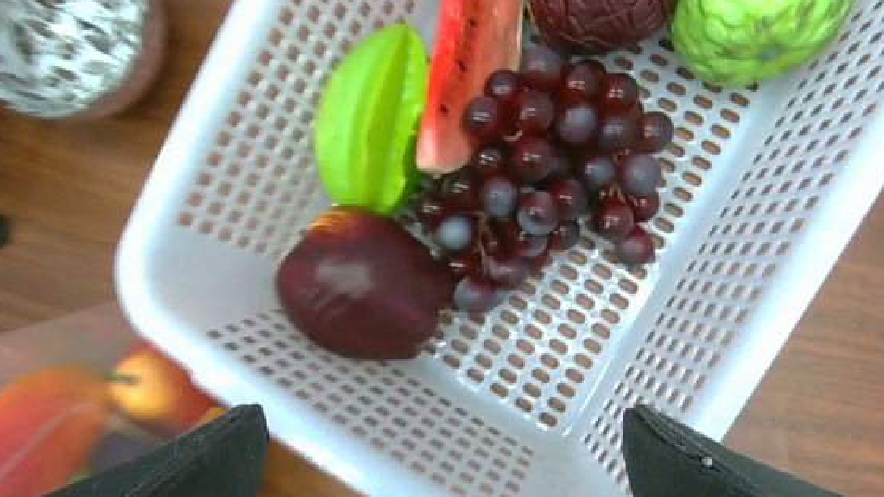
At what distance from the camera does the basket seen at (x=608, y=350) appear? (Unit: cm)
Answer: 34.0
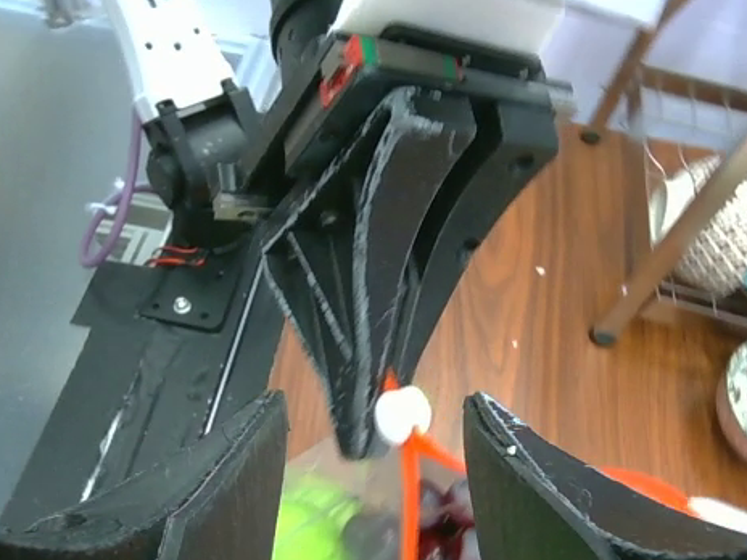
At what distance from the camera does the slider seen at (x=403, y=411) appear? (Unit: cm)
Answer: 19.3
